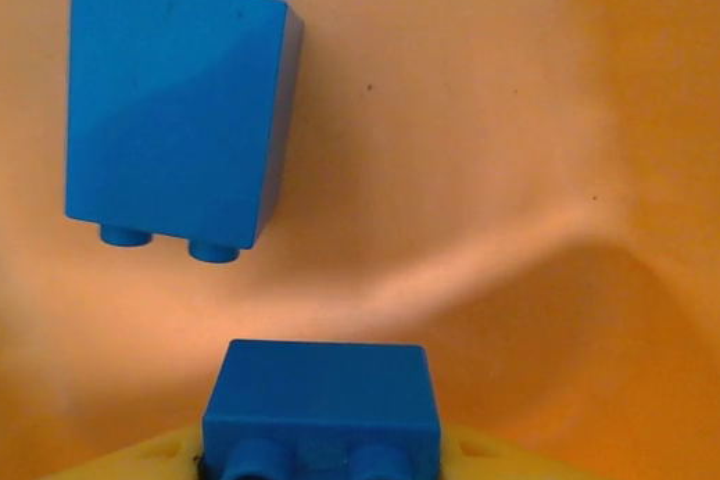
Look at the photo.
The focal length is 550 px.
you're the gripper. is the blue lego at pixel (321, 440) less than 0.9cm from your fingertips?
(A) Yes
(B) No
(B) No
